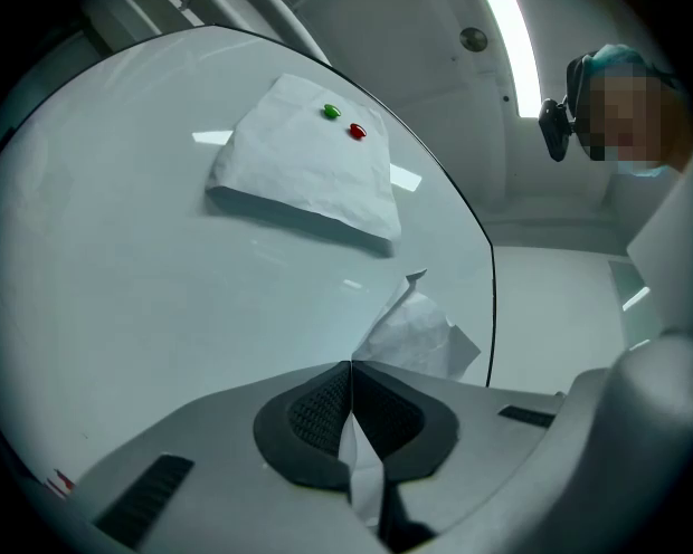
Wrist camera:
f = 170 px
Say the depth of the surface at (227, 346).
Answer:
Approximately 9.9 centimetres
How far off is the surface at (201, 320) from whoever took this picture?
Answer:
Approximately 9.4 centimetres
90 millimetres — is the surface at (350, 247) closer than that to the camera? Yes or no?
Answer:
No
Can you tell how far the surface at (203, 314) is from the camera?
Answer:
Approximately 9.5 centimetres
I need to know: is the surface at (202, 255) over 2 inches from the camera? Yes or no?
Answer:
Yes
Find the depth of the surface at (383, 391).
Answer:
Approximately 7.3 centimetres
